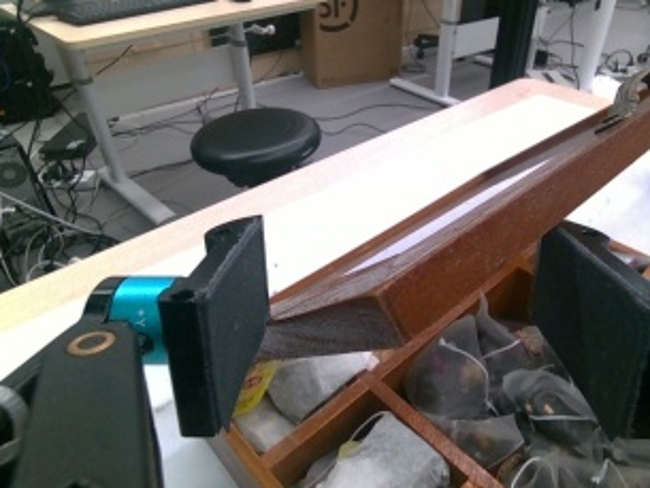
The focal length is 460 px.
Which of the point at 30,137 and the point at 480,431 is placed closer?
the point at 480,431

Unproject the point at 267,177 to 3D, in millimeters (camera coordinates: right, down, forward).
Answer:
(-129, -152, 1079)

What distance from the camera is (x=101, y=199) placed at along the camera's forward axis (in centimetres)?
175.4

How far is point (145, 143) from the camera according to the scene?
2.12 meters

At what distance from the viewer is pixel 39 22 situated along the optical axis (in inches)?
48.69

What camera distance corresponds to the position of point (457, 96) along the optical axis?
238.5 centimetres

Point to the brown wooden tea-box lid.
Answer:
[548,171]

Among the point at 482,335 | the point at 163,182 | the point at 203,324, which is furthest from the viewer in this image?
the point at 163,182

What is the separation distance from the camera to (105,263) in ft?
1.32

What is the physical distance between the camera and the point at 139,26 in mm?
1197

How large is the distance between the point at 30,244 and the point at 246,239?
63.28 inches

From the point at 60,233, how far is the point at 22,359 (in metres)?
1.31

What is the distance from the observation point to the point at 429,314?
7.6cm

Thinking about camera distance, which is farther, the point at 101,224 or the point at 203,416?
the point at 101,224

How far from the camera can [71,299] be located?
36.2 cm

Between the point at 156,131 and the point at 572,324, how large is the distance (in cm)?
235.6

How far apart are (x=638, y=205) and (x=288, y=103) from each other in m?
2.20

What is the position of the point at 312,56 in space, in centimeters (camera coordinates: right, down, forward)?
(-6.5, -103.1, 255.3)
